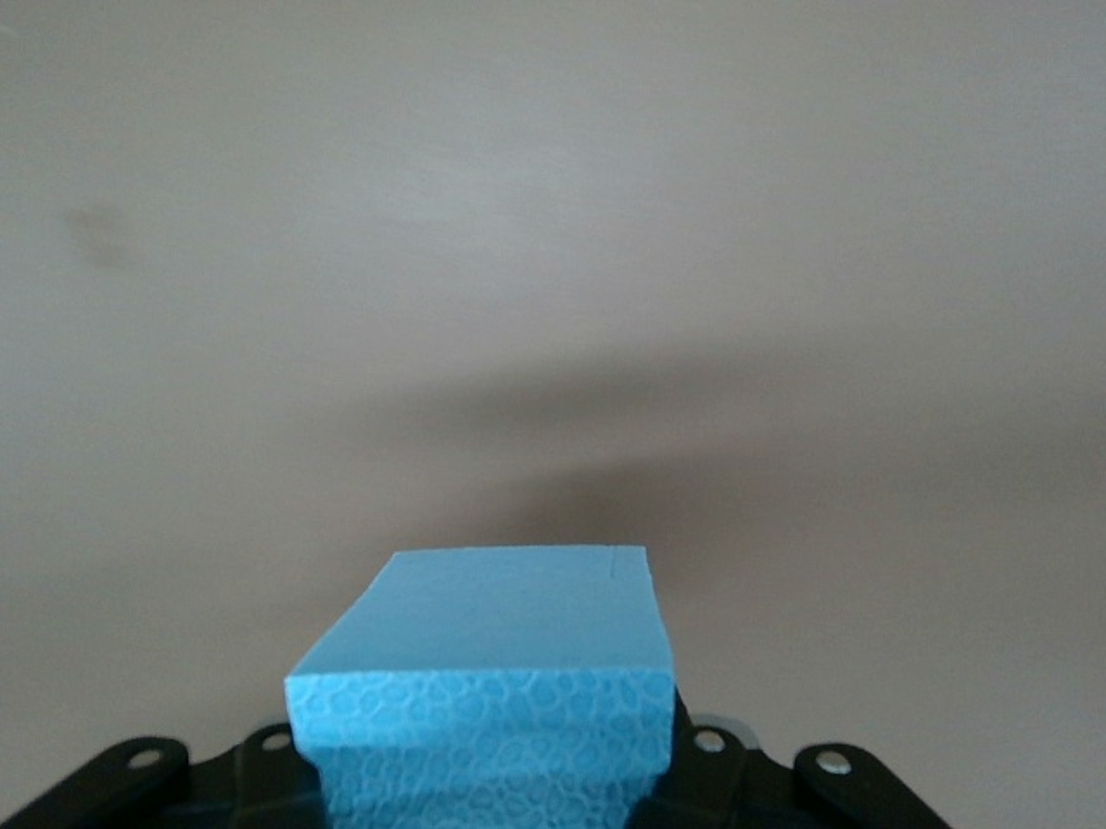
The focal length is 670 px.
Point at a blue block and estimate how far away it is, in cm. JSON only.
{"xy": [493, 689], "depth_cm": 11.0}
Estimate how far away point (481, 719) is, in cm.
11.1
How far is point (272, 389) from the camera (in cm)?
31.9
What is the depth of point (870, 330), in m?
0.321
